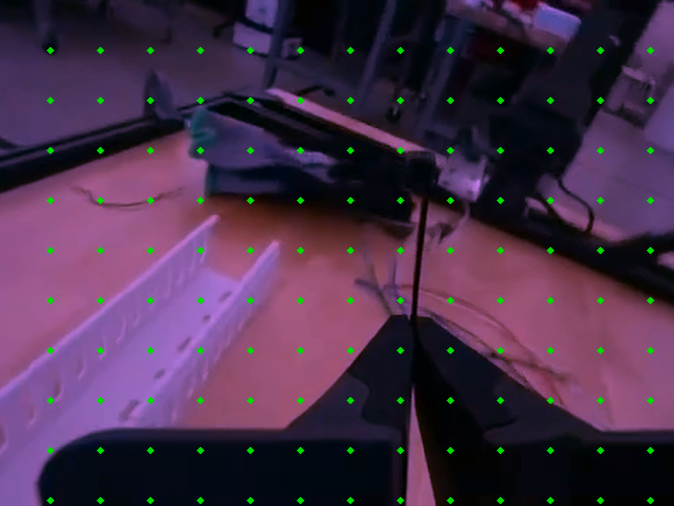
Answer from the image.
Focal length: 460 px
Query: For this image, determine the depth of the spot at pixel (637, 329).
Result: 43.0 centimeters.
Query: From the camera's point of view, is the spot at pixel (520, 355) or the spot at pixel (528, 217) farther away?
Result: The spot at pixel (528, 217).
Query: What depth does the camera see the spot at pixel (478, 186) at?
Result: 56.0 centimeters.
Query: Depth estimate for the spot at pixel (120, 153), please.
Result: 43.3 centimeters.
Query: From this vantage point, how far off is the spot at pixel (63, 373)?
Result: 20.0 centimeters.
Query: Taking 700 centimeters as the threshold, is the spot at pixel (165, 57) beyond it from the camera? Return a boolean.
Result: False
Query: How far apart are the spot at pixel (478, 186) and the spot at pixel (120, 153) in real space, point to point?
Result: 39.7 centimeters.
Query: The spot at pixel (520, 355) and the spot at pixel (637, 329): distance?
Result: 17.7 centimeters.
